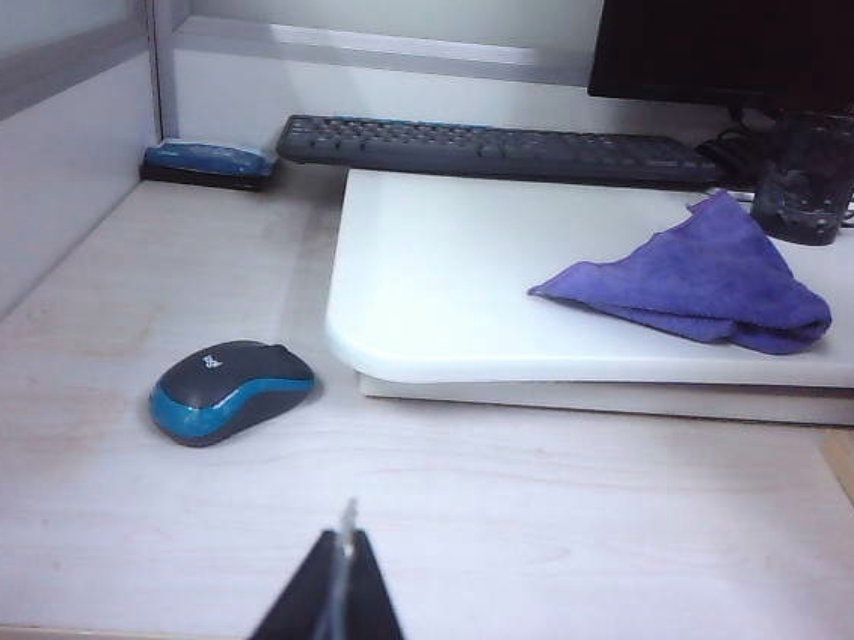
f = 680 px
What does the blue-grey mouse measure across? 4.9cm
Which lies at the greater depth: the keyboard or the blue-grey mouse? the keyboard
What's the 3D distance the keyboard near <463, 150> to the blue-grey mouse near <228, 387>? 40.0cm
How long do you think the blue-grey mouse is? 8.6cm
